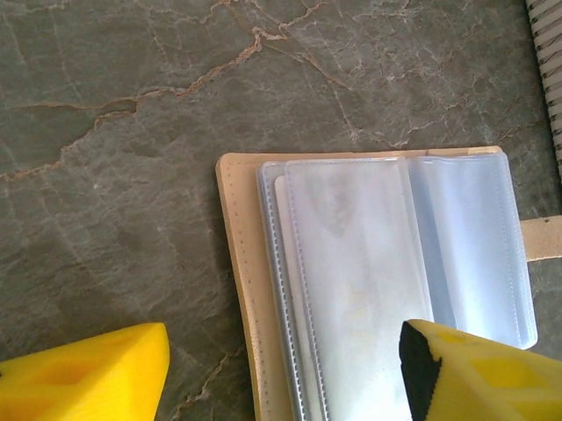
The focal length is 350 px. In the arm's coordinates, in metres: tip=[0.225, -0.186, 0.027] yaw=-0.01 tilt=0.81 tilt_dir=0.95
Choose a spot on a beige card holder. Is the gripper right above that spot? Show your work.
Beige card holder: at (237, 168)
Where the gripper would land: (262, 333)
Gap right in the picture: about -0.008 m
Gap up in the picture: about 0.050 m
Picture right, in the arm's axes = (cos(yaw), sin(yaw)) = (cos(-0.01), sin(-0.01)) = (1.000, -0.010)
Picture up, in the arm's axes = (-sin(yaw), cos(yaw)) = (0.010, 1.000)
Move = gap right * picture right + gap up * picture up = -0.008 * (1.000, -0.010) + 0.050 * (0.010, 1.000) = (-0.007, 0.050) m
New position = tip + move = (0.225, -0.186) + (-0.007, 0.050) = (0.218, -0.136) m
Distance to move = sqrt((-0.007)^2 + 0.050^2) = 0.050 m
Lined up (within 0.02 m)? 0.050 >= 0.02, so no
